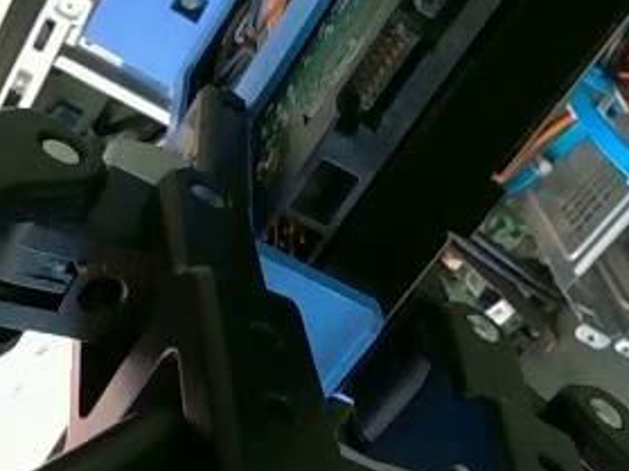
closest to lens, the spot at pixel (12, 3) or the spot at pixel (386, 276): the spot at pixel (386, 276)
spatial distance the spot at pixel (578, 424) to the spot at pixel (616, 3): 2.2 inches
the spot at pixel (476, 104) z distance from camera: 4.9 inches
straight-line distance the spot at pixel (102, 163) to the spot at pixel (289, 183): 1.2 inches
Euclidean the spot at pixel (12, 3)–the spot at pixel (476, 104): 8.8 inches
